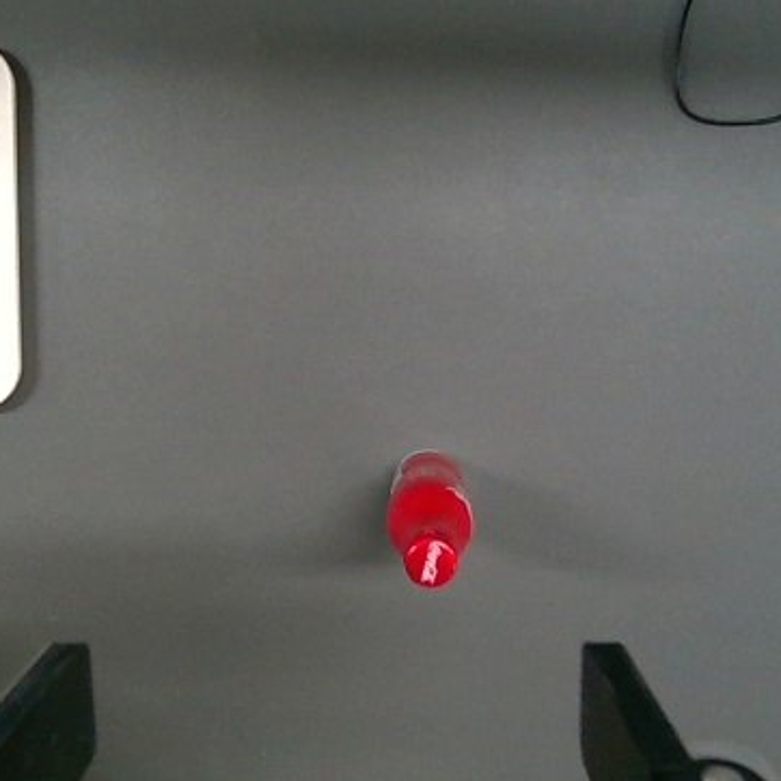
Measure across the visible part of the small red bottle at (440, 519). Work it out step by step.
Actual span ≈ 5.1 cm
Opposite edges: (387, 519), (473, 519)
Span in the image = 473 - 387 = 86 px
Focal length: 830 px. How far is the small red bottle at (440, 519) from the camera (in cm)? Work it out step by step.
Depth = focal length * actual span / span in the image = 830 * 5.1 / 86 = 49.2 cm
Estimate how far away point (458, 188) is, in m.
0.59
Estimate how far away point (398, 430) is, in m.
0.61
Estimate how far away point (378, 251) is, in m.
0.60
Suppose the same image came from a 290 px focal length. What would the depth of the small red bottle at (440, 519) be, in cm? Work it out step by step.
Depth = focal length * actual span / span in the image = 290 * 5.1 / 86 = 17.2 cm
